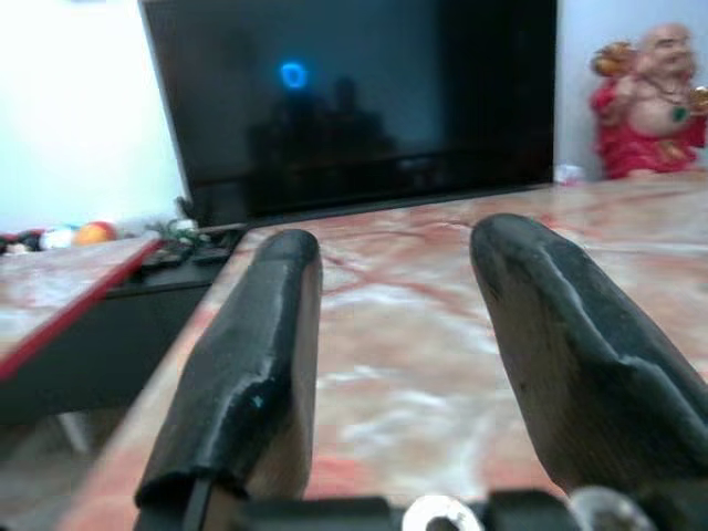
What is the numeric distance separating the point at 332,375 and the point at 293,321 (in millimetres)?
290

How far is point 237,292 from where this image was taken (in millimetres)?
70

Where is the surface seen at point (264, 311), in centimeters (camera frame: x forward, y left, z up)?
(6.3, 1.3, -0.7)

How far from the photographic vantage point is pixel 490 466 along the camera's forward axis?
244mm

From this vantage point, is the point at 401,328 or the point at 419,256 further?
the point at 419,256

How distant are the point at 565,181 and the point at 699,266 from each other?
2.846 ft

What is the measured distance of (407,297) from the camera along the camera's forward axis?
45.7 centimetres

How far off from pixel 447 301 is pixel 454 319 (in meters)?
0.037

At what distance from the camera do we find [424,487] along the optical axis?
236mm

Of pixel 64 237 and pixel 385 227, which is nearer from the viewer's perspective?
pixel 385 227

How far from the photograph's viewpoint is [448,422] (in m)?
0.280

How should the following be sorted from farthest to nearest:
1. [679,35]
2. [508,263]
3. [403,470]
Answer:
1. [679,35]
2. [403,470]
3. [508,263]

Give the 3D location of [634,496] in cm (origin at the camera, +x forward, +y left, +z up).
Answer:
(6.3, -4.0, -3.3)

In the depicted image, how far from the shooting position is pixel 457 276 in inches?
19.29

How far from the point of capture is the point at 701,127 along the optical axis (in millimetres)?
1163

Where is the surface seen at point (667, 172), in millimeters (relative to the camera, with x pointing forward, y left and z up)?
(1158, -822, 237)

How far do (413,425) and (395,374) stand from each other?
0.184 ft

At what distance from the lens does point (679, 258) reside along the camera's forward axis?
0.470 m

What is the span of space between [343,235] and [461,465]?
491 millimetres

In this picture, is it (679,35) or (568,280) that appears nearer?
(568,280)

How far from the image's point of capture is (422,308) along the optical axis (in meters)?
0.430

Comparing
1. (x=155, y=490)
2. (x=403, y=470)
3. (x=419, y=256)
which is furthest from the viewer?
(x=419, y=256)

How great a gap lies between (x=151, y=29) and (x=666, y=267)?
1.180 metres
